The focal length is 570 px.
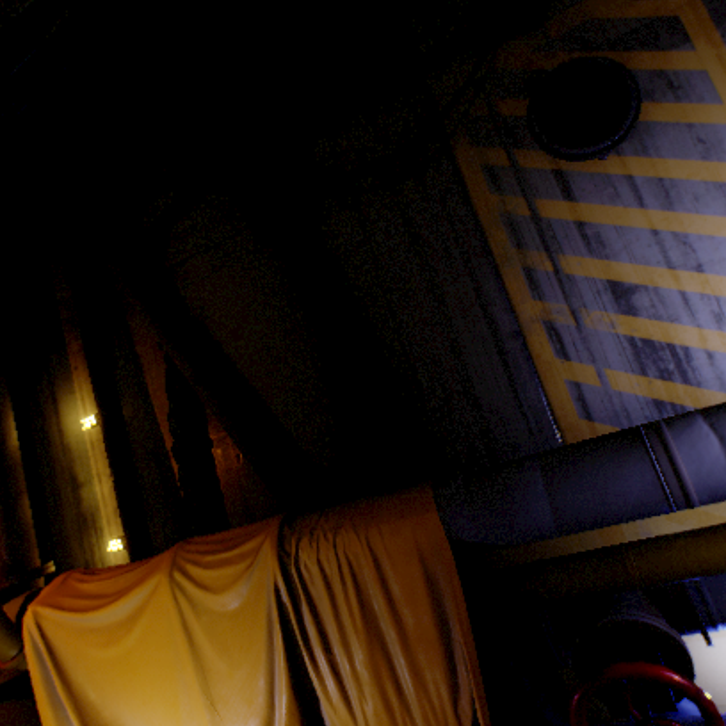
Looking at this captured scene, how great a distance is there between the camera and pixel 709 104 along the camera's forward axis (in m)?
4.12

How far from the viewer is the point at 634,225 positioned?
433 cm

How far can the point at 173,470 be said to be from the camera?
6.03m

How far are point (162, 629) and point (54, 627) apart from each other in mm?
1058

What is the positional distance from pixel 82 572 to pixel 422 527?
10.8ft

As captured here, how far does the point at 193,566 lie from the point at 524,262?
3.52 m

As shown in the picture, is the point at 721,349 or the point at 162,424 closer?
the point at 721,349

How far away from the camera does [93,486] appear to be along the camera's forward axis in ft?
21.2

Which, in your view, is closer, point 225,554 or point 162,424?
point 225,554

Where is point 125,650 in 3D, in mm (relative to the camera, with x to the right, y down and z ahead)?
(-1826, 2161, 4520)

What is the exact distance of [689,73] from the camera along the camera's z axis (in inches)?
164

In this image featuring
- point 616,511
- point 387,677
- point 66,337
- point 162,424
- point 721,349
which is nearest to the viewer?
point 616,511

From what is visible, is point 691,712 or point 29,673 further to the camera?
point 29,673

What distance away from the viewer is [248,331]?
567 centimetres

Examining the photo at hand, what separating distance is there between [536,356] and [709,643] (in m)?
2.09

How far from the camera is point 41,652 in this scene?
15.5ft

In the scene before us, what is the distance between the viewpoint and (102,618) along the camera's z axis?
4.62 metres

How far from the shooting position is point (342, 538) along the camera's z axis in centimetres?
394

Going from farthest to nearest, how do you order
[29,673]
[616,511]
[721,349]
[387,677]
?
[29,673] > [721,349] > [387,677] > [616,511]

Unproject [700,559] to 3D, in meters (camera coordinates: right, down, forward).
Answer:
(1.83, 1.05, 3.29)

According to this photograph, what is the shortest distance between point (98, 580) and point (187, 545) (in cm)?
94

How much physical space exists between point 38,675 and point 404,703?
2.91 m

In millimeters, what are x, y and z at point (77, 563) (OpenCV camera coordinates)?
(-3236, 2214, 6559)
